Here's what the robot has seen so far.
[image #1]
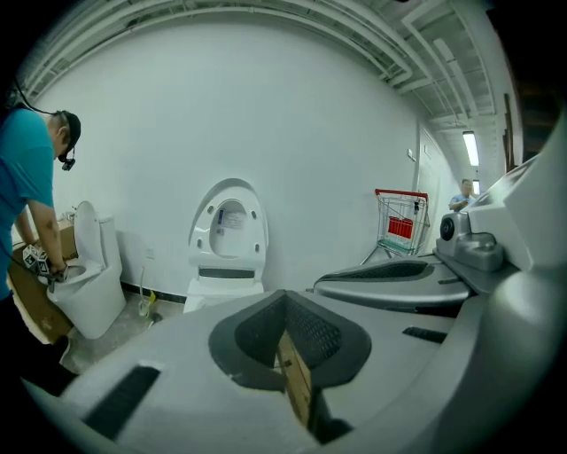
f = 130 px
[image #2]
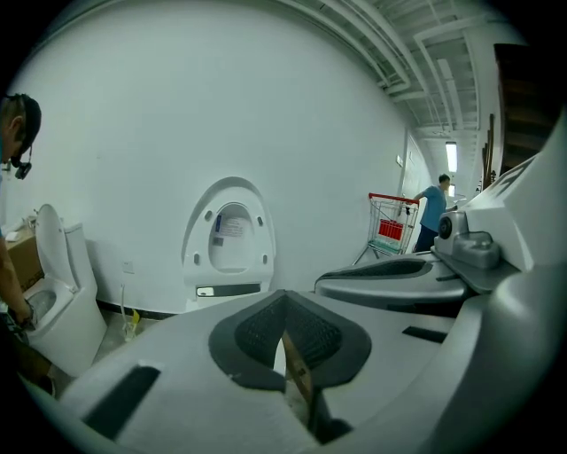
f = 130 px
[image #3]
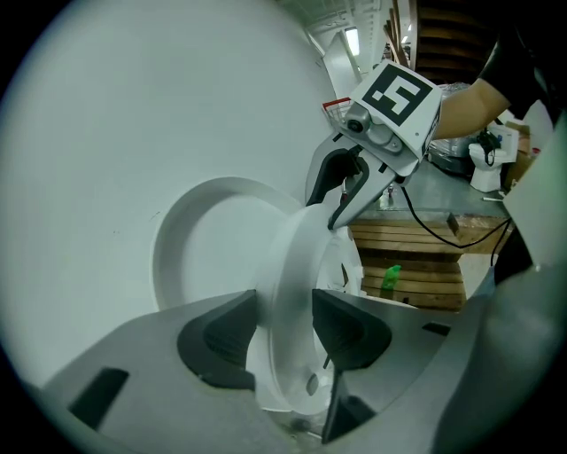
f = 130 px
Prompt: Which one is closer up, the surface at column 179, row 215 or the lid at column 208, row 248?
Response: The surface at column 179, row 215

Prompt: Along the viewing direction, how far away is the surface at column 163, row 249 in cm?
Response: 12.6 centimetres

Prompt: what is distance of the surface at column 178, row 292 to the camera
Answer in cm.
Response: 13.6 centimetres

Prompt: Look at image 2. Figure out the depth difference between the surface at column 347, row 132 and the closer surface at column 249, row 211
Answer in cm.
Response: 25.5 centimetres

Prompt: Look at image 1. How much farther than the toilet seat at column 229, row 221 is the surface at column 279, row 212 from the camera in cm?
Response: 14.8 centimetres

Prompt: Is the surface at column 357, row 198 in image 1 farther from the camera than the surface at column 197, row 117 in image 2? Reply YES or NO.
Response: YES

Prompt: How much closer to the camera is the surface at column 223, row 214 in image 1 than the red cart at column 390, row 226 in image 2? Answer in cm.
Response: 36.4 centimetres

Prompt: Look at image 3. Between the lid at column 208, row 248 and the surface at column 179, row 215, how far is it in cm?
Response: 6.2 centimetres

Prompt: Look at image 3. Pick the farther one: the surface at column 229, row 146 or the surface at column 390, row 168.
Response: The surface at column 229, row 146

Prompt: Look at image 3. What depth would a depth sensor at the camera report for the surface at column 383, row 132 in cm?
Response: 10.1 centimetres

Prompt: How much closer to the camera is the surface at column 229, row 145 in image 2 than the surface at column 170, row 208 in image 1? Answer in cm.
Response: 10.8 centimetres

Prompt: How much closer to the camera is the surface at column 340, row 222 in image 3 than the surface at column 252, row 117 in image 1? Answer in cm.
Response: 55.8 centimetres

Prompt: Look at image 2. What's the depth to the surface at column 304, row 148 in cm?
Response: 76.6 centimetres

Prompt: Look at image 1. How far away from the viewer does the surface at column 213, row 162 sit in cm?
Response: 71.9 centimetres

